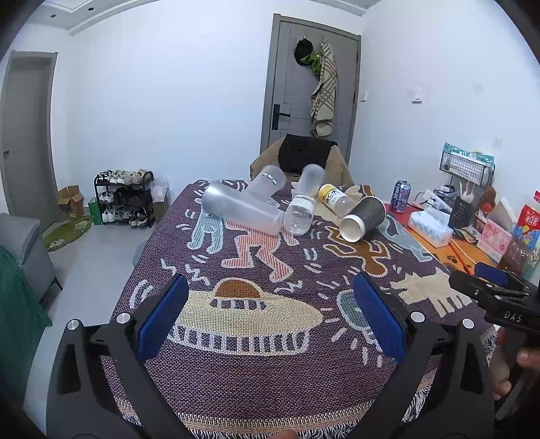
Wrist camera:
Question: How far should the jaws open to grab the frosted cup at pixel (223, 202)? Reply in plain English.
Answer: Around 6.4 cm across.

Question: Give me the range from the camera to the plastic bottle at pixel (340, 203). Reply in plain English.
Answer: That's 55.1 cm.

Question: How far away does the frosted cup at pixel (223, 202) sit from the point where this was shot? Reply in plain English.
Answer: Looks like 46.4 cm.

